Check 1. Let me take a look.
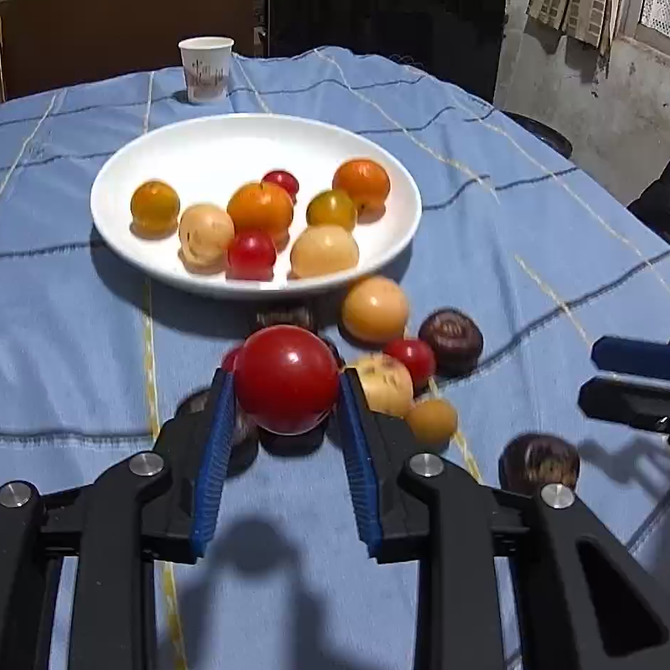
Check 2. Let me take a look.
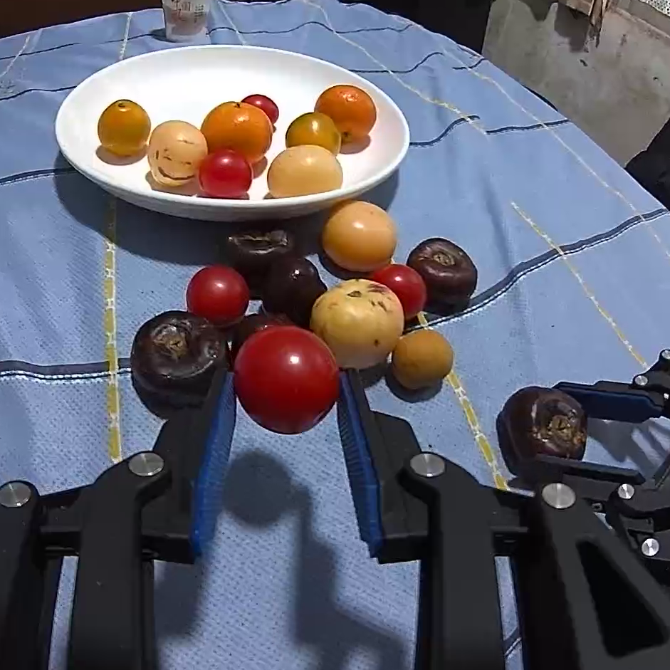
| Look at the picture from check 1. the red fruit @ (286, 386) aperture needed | 2.8 cm |
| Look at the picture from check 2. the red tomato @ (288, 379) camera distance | 10.9 cm |
